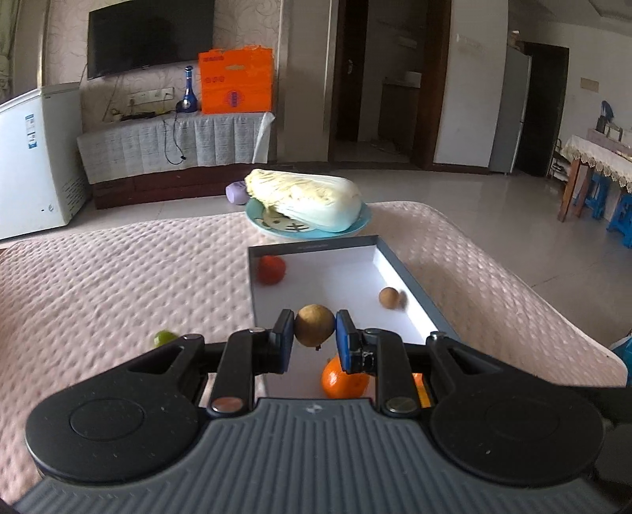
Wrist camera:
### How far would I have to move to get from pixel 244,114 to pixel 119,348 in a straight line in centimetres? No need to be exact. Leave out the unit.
152

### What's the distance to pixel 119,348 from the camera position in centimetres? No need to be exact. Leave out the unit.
25

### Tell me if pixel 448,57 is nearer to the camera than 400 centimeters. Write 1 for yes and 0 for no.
1

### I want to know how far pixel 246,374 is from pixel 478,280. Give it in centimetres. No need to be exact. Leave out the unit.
40

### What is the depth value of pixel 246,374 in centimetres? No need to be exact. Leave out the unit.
7

